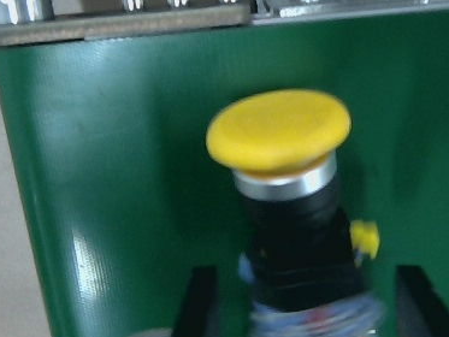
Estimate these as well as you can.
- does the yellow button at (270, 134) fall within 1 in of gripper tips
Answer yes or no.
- No
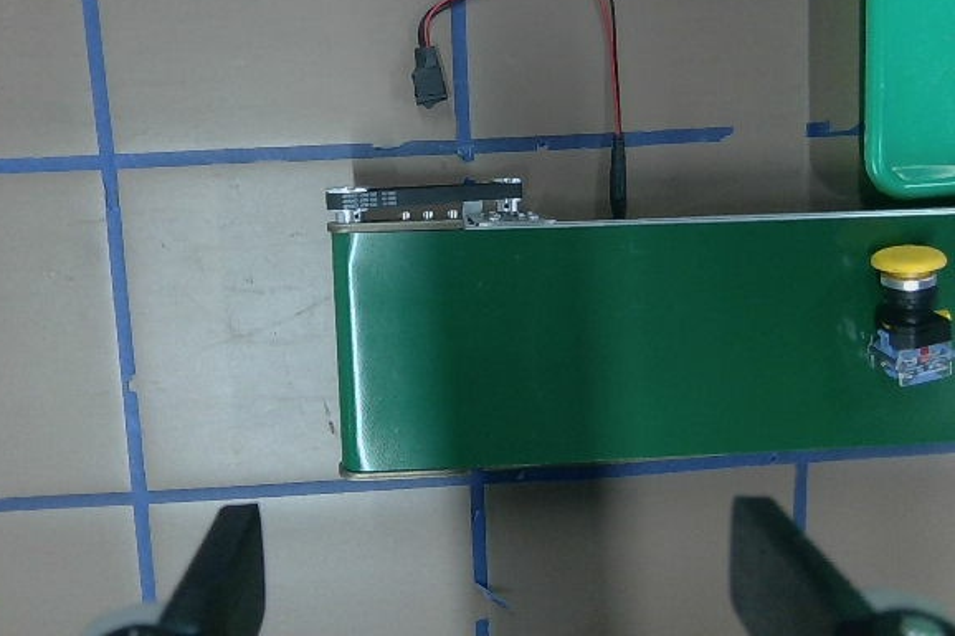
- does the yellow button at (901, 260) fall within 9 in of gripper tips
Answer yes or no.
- No
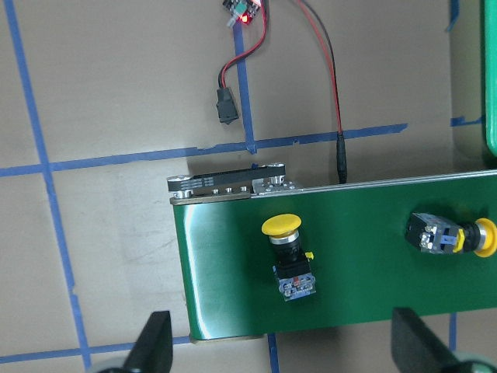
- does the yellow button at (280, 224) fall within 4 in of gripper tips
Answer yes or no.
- No
